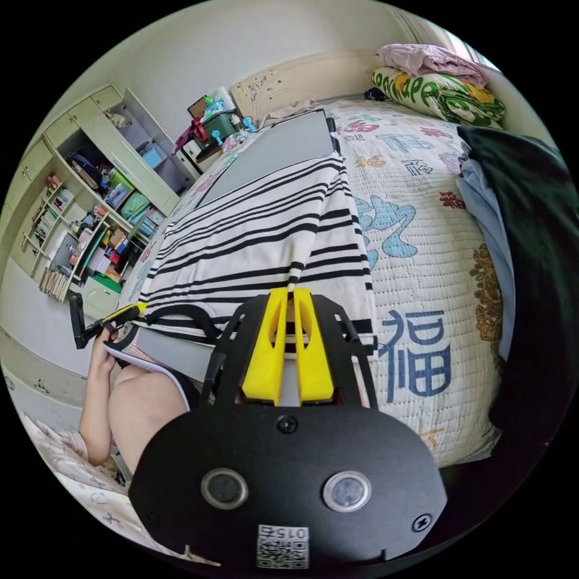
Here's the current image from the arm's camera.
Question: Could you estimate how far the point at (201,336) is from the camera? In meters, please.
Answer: 0.267 meters

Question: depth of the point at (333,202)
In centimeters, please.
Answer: 27.8 centimeters

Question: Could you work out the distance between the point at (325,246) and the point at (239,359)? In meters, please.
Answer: 0.215 meters

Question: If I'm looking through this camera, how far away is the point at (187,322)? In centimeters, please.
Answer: 29.8 centimeters

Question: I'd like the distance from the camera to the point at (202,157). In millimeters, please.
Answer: 1790 millimeters

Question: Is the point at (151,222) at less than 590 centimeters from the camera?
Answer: Yep

